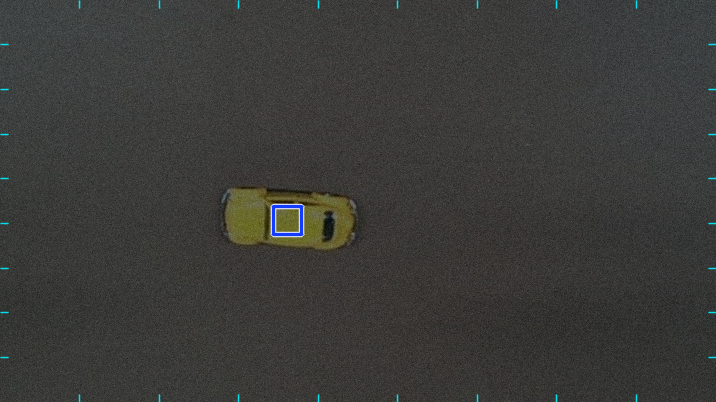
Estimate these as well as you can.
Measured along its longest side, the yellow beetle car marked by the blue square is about 0.112 m.
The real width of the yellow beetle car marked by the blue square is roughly 0.046 m.
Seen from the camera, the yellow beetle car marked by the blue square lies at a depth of 0.506 m.
